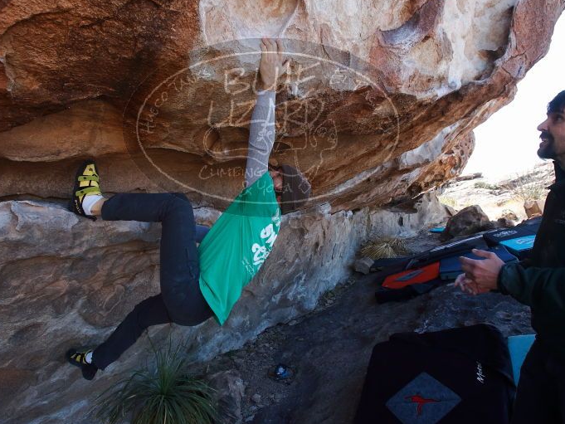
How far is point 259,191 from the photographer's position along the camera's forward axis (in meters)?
2.12

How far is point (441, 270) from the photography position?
16.1 ft

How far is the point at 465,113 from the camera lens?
4400 millimetres

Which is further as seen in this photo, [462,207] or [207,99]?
[462,207]

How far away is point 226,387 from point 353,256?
393cm

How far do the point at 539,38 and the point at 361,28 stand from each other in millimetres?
2442

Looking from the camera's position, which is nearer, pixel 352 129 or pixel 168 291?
pixel 168 291

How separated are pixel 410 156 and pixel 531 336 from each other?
3027 mm

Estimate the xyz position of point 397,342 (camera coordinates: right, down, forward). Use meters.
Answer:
(0.89, 1.01, 3.15)

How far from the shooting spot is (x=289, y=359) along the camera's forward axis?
13.4 ft

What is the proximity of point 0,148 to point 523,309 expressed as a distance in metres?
4.45

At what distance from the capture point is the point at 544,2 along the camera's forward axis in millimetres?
3725

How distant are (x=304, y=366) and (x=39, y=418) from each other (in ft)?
7.40

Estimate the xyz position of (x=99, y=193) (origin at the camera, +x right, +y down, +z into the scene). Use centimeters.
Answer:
(-105, -11, 230)

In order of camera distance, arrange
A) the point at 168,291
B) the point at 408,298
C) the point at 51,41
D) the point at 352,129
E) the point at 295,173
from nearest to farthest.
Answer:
the point at 51,41 → the point at 168,291 → the point at 295,173 → the point at 352,129 → the point at 408,298

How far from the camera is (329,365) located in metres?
3.79

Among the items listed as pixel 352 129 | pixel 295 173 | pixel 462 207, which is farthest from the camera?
pixel 462 207

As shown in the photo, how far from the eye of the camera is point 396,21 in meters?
2.85

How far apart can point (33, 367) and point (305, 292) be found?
3.12 meters

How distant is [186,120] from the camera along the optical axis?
250 centimetres

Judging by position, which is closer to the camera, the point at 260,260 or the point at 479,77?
the point at 260,260

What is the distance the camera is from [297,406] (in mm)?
3468

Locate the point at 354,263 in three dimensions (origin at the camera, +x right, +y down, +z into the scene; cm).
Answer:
(116, 83, 658)
